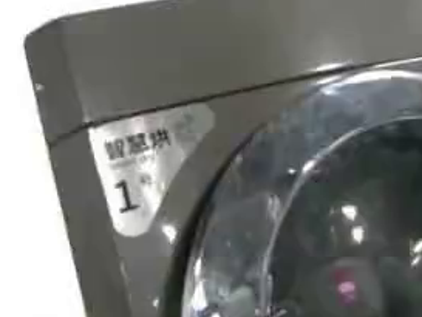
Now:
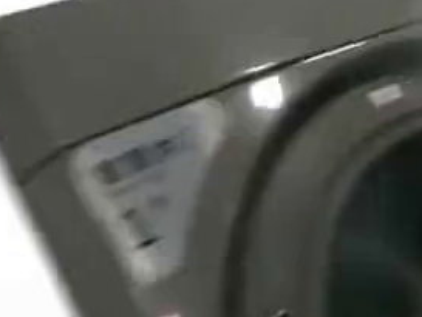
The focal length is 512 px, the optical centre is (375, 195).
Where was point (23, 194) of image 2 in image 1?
[50, 154]
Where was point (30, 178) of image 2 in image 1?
[57, 142]
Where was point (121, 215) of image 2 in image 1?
[115, 185]
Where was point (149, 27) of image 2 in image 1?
[172, 38]
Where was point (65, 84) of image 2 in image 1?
[98, 76]
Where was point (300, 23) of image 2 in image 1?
[299, 51]
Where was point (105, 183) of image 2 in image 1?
[109, 157]
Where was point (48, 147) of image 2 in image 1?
[75, 123]
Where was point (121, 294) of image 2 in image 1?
[100, 243]
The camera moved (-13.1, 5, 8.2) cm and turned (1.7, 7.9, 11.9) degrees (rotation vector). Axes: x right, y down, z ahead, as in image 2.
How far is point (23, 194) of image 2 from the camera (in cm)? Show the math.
Same point in image 1: (50, 154)
Lens distortion: small
Corrected for the turn = (50, 154) rotated by (-1.7, -7.9, -11.9) degrees = (-59, 249)
Parallax in x = -59 - 23 = -82 px
Pixels from centre = -59 - 375 = -434 px
Depth = (focal length * move right - pixels from centre * move ahead) / parallax = (512 * (-13.1) - (-434) * 8.2) / (-82) = (-6707.2 - (-3558.8)) / (-82) = -3148.4 / (-82) = 38.4 cm
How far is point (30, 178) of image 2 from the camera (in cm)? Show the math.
Same point in image 1: (57, 142)
Lens distortion: small
Corrected for the turn = (57, 142) rotated by (-1.7, -7.9, -11.9) degrees = (-53, 234)
Parallax in x = -53 - 30 = -83 px
Pixels from centre = -53 - 375 = -428 px
Depth = (focal length * move right - pixels from centre * move ahead) / parallax = (512 * (-13.1) - (-428) * 8.2) / (-83) = (-6707.2 - (-3509.6)) / (-83) = -3197.6 / (-83) = 38.5 cm
